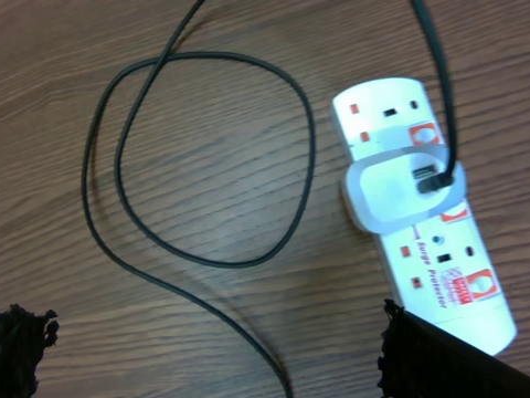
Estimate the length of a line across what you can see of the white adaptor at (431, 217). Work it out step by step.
Real size: about 6.6 cm
Opposite edges: (376, 238), (467, 204)
Size in pixels = sqrt((467 - 376)^2 + (238 - 204)^2) = 97 px
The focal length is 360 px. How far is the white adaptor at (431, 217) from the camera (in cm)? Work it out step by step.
Depth = focal length * real size / size in pixels = 360 * 6.6 / 97 = 24.5 cm
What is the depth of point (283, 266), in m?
0.288
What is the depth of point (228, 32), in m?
0.310
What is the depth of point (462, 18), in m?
0.275
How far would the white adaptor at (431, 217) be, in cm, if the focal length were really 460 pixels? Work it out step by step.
Depth = focal length * real size / size in pixels = 460 * 6.6 / 97 = 31.3 cm
